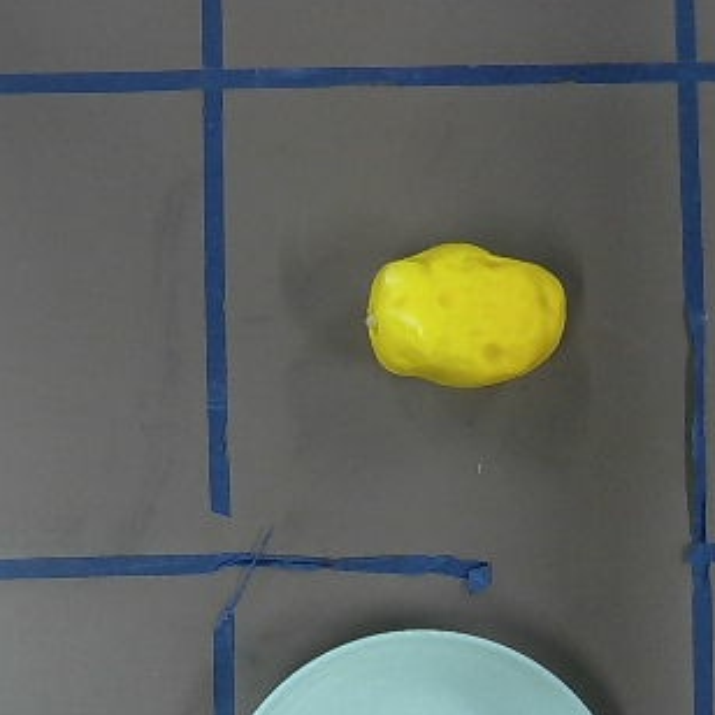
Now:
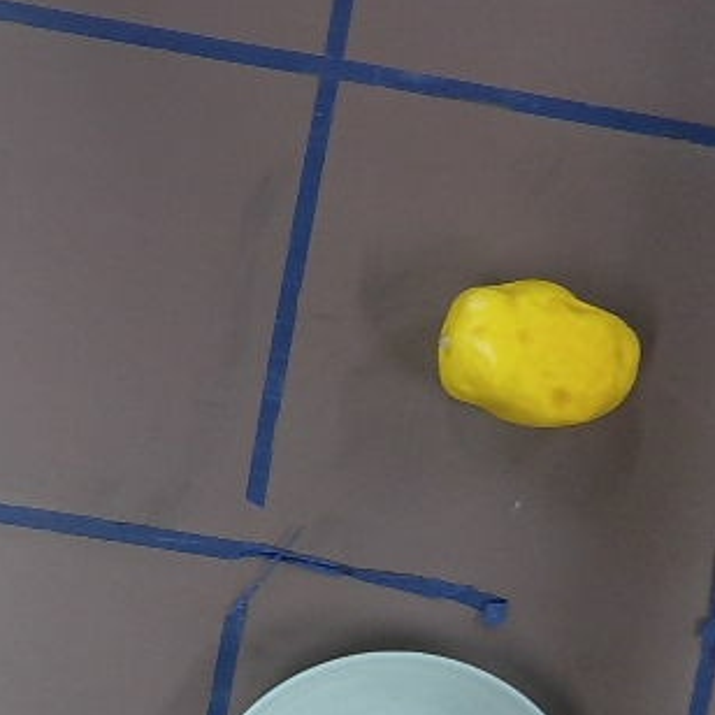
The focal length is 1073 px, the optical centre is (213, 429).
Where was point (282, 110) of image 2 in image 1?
[172, 129]
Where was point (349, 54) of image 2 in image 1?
[227, 63]
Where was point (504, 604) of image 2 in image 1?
[487, 567]
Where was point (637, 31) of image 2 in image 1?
out of view
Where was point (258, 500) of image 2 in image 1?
[224, 510]
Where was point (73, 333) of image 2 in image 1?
[12, 381]
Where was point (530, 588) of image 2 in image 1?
[508, 546]
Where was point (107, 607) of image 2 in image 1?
[96, 643]
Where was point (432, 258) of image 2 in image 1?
[348, 243]
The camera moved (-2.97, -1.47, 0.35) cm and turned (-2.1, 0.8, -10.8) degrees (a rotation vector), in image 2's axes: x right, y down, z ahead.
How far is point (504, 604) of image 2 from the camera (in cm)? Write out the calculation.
Match in image 1: (487, 567)
Lens distortion: small
With the camera's turn undone = (487, 567) rotated by (2.1, -0.8, 10.8) degrees = (443, 574)
Shift in x = 443 - 504 = -61 px
Pixels from centre = 443 - 213 = 230 px
Depth = (focal length * move right - pixels from centre * move ahead) / shift = (1073 * (-2.97) - 230 * 0.35) / (-61) = (-3186.81 - 80.5) / (-61) = -3267.31 / (-61) = 53.6 cm
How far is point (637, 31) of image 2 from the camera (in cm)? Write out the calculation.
Match in image 1: out of view, so can't triangulate
Estimated depth ~ 52.5 cm
